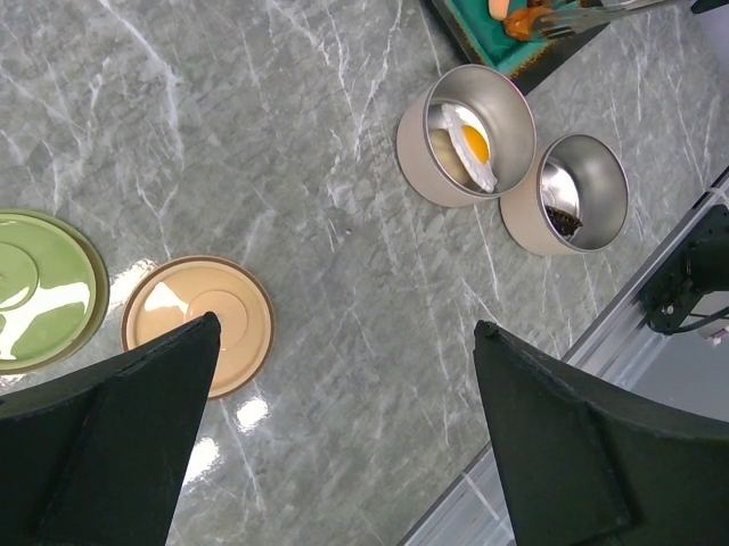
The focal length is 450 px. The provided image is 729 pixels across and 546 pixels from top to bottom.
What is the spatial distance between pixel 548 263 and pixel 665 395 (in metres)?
0.239

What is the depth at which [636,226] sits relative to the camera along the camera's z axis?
0.537m

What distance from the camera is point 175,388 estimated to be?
0.116 m

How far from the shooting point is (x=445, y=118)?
0.386m

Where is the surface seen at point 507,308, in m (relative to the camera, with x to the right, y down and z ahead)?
(0.150, 0.034, 0.462)

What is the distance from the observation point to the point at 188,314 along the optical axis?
0.343 m

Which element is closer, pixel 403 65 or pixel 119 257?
pixel 119 257

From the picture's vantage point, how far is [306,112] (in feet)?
1.286

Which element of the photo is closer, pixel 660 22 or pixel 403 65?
pixel 403 65

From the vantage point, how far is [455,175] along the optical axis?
15.34 inches

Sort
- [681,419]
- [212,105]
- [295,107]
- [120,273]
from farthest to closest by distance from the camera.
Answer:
[295,107]
[212,105]
[120,273]
[681,419]

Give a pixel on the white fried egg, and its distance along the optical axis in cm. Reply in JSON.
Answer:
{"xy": [473, 142], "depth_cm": 39.5}

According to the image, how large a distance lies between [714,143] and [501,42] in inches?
14.48

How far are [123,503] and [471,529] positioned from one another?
430 millimetres

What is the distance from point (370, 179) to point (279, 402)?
0.213m

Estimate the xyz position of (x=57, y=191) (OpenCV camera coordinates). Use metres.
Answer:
(-0.223, -0.062, 0.322)

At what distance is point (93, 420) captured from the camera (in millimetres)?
82

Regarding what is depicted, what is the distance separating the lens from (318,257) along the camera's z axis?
391 mm
